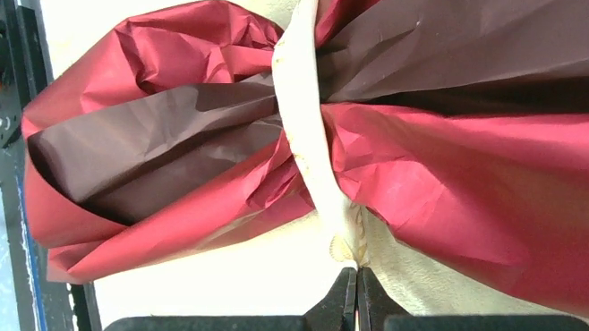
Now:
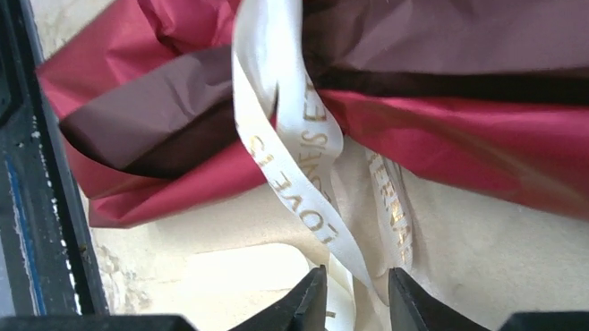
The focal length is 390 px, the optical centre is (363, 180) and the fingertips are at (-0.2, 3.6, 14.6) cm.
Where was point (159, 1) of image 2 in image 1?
[145, 44]
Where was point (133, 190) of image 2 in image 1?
[96, 241]
